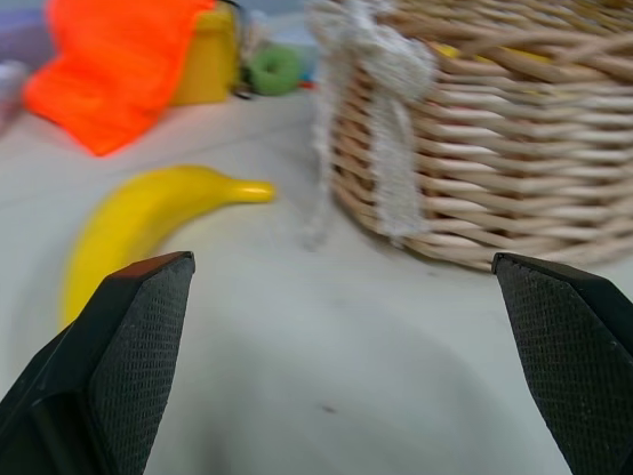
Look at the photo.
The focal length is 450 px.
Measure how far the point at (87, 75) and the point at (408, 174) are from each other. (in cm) Just about 27.8 centimetres.
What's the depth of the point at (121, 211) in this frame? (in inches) About 7.7 inches.
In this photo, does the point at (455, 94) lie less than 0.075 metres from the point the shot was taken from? no
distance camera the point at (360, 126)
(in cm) Around 20.2 centimetres.
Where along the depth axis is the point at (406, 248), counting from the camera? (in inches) Approximately 8.8 inches.
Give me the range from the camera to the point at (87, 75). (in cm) 33.8 centimetres, roughly.
